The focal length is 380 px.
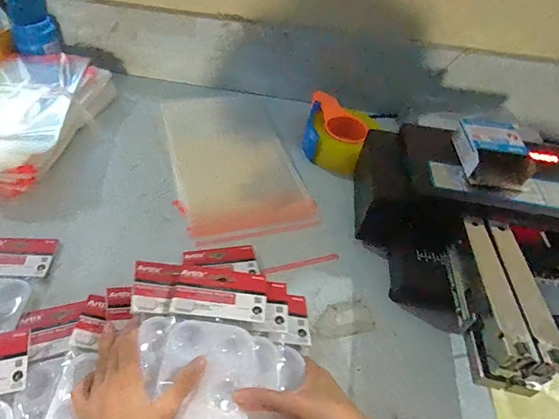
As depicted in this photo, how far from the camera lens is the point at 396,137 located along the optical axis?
604 millimetres

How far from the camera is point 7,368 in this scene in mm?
370

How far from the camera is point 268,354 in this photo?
1.264ft

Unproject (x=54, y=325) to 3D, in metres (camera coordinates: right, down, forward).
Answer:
(-0.268, 0.138, 0.425)

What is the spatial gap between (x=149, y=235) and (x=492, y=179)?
18.48 inches

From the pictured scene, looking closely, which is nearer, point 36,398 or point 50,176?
point 36,398

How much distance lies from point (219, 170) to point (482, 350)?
0.435 metres

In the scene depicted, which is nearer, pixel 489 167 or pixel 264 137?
pixel 489 167

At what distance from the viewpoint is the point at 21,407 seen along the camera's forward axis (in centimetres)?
35.7

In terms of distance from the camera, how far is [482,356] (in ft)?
1.373

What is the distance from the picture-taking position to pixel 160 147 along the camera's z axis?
0.657 metres

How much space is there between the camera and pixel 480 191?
0.528 metres

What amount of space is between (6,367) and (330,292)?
38.6 centimetres

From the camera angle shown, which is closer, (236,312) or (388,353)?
(236,312)

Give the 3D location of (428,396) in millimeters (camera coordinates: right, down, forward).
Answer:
(158, 203, 451)

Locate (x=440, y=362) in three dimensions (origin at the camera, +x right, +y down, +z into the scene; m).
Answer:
(0.182, 0.176, 0.479)

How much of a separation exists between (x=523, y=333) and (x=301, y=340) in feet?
0.678

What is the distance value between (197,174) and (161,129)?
134 millimetres

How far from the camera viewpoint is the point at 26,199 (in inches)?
21.09

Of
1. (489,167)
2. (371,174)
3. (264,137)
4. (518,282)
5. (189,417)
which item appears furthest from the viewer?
(264,137)

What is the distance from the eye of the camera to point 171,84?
83.8 centimetres

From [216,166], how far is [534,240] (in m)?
0.473

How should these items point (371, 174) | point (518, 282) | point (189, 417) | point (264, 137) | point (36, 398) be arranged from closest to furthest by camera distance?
point (189, 417) → point (36, 398) → point (518, 282) → point (371, 174) → point (264, 137)
